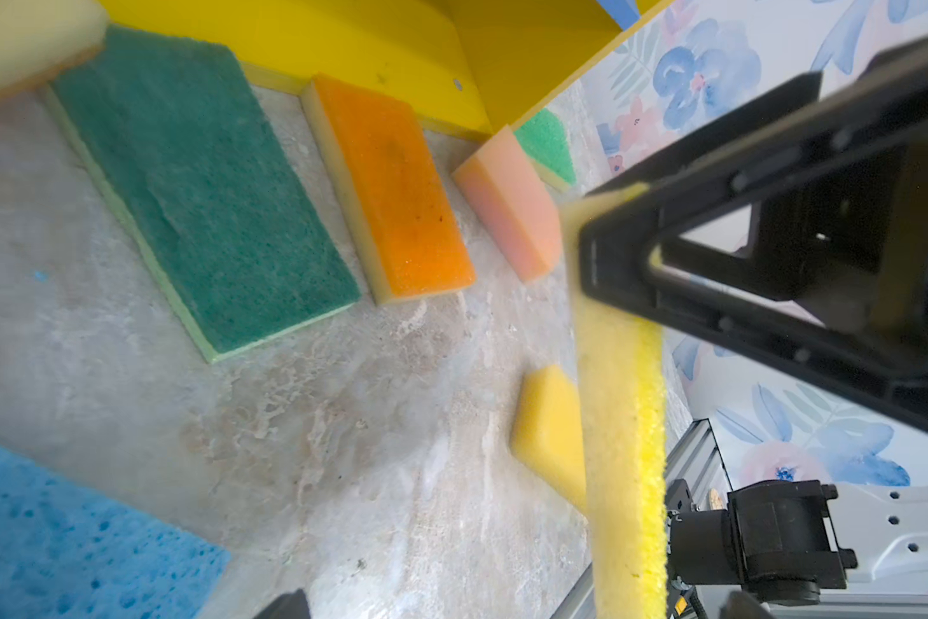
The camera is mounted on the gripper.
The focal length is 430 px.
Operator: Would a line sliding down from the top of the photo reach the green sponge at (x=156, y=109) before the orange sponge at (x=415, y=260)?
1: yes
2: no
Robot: 1
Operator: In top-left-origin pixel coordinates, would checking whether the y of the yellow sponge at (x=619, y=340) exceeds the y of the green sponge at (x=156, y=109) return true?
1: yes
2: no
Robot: 1
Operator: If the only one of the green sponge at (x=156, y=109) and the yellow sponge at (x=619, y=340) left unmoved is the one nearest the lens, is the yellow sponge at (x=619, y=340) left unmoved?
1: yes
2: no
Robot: 1
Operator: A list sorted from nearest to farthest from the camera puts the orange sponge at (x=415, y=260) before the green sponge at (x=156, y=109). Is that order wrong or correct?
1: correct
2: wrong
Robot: 2
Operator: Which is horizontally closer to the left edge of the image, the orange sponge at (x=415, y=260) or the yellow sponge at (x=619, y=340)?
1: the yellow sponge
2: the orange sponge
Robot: 2
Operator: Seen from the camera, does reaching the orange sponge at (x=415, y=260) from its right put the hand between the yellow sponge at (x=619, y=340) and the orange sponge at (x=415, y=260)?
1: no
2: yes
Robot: 2
